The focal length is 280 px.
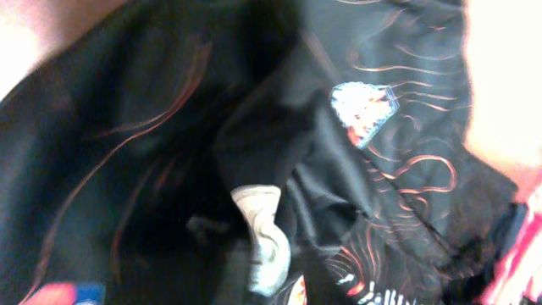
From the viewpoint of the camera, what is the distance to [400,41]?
0.649ft

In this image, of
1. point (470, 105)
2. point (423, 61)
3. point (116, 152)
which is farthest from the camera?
point (470, 105)

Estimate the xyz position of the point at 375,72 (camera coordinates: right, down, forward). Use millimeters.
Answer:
(73, -57, 195)

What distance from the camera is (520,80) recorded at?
35.6cm

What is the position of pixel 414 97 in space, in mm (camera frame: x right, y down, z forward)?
(121, -47, 234)

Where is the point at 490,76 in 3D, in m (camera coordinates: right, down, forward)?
(0.246, -0.087, 0.308)

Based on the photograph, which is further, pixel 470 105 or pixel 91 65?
pixel 470 105

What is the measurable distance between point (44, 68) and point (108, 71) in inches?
0.83

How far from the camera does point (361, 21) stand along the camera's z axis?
6.69 inches

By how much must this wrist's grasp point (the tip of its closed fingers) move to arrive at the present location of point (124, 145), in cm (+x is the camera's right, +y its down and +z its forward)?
(-6.5, -3.7, 2.6)

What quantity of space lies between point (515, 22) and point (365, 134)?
24.0 centimetres

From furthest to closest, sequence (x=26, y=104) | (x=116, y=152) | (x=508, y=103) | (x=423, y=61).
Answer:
(x=508, y=103) → (x=423, y=61) → (x=116, y=152) → (x=26, y=104)

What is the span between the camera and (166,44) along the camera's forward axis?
0.390ft

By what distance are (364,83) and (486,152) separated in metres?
0.30

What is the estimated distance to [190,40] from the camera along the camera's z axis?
12.3 cm

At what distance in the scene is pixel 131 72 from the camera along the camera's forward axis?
11.4 cm

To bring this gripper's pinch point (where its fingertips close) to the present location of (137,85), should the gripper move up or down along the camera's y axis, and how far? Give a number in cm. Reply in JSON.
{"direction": "up", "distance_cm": 6.2}

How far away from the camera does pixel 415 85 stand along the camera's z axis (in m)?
0.23

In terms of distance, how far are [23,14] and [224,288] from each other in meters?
0.12

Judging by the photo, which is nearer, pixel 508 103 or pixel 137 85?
pixel 137 85

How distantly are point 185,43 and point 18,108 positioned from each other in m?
0.07

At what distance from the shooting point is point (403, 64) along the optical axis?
210 mm

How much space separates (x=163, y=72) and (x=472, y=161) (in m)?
0.39

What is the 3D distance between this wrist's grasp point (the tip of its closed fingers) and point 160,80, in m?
0.09

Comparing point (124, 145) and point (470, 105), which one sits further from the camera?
point (470, 105)

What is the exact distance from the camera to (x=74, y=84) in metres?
0.10

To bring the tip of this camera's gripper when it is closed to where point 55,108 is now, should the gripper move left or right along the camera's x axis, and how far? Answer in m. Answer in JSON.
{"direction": "left", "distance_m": 0.082}
